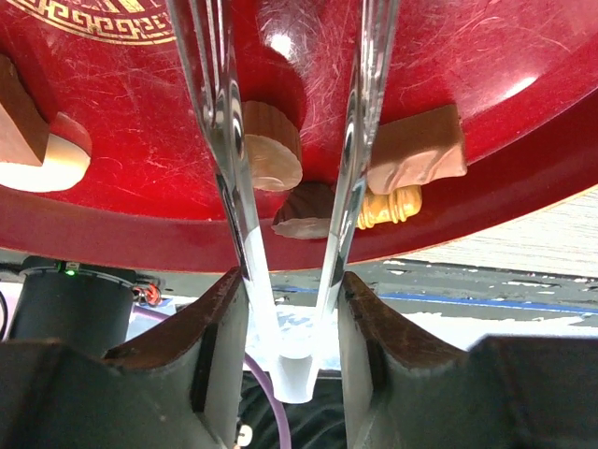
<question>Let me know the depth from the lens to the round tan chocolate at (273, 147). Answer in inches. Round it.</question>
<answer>Around 5 inches.</answer>
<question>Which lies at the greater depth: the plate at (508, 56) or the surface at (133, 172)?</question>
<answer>I'd go with the surface at (133, 172).</answer>
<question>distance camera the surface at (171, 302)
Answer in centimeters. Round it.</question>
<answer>It's 32 centimeters away.</answer>
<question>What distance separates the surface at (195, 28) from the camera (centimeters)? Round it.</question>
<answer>Looks like 8 centimeters.</answer>
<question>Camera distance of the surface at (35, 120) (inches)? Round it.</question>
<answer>5 inches.</answer>
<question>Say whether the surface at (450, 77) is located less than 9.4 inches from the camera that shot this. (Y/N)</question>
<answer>Y</answer>
